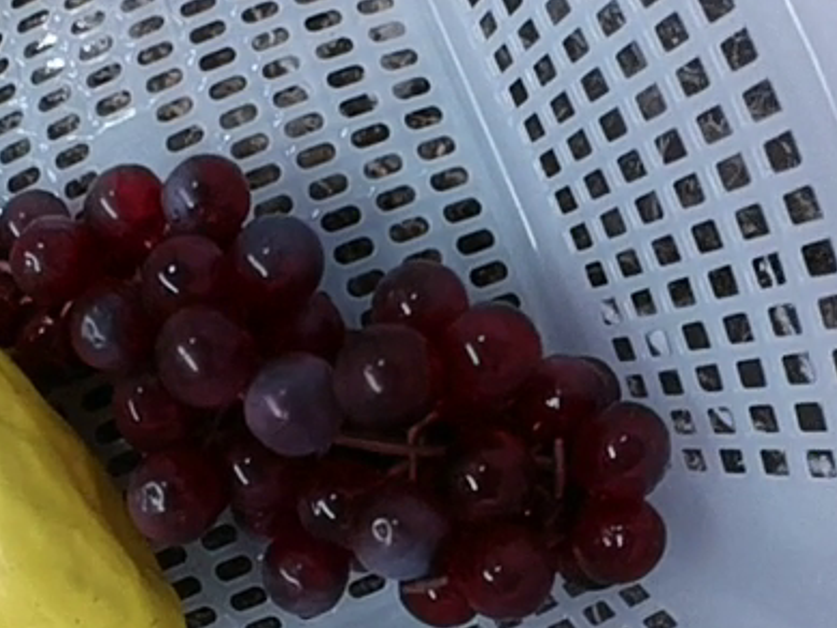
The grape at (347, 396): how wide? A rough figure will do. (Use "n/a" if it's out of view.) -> 2 cm
